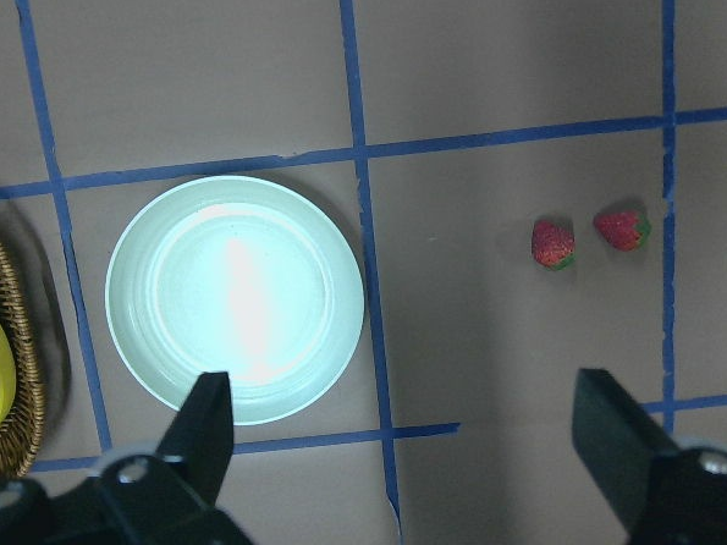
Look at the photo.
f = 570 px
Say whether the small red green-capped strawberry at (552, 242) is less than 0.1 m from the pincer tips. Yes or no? no
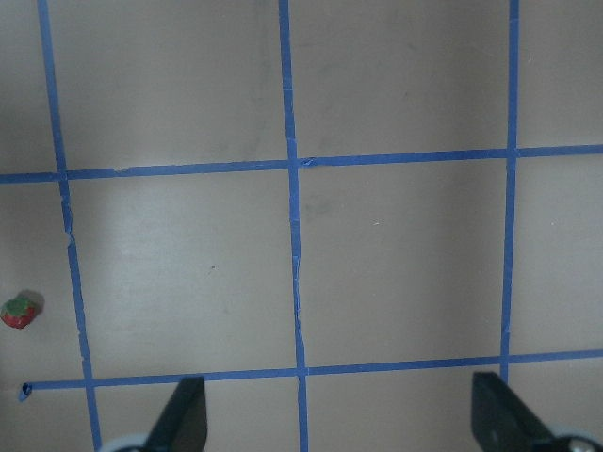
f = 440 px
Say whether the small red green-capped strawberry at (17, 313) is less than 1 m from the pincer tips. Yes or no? yes
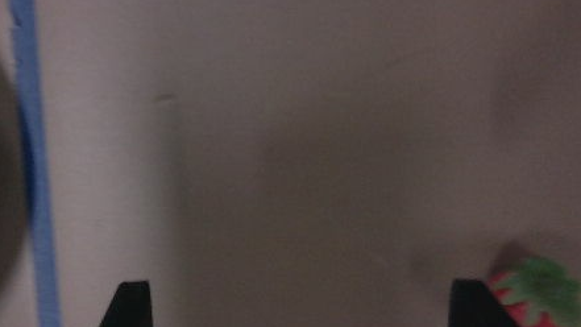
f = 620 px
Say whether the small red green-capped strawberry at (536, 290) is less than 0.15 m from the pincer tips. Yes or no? yes
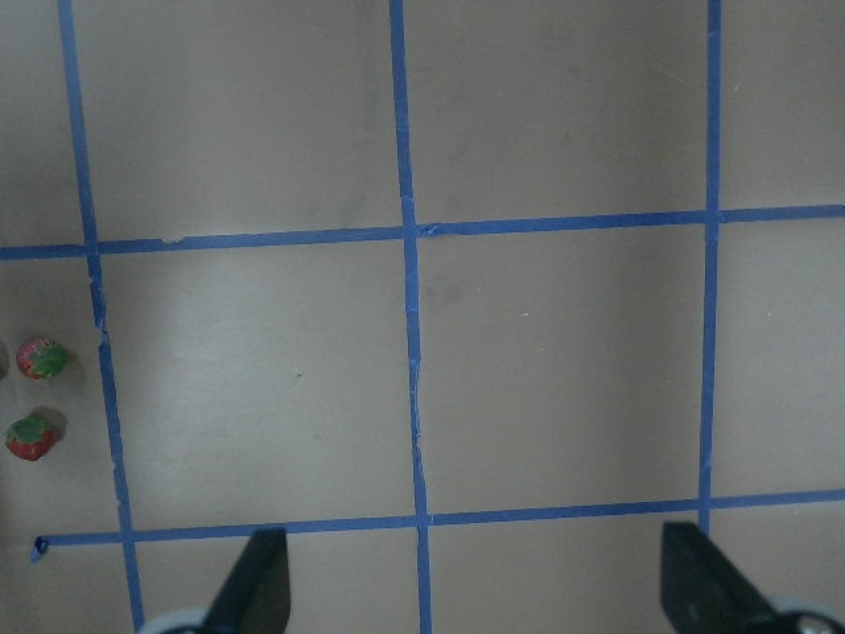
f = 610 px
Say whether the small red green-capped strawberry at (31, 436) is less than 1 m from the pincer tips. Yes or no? yes
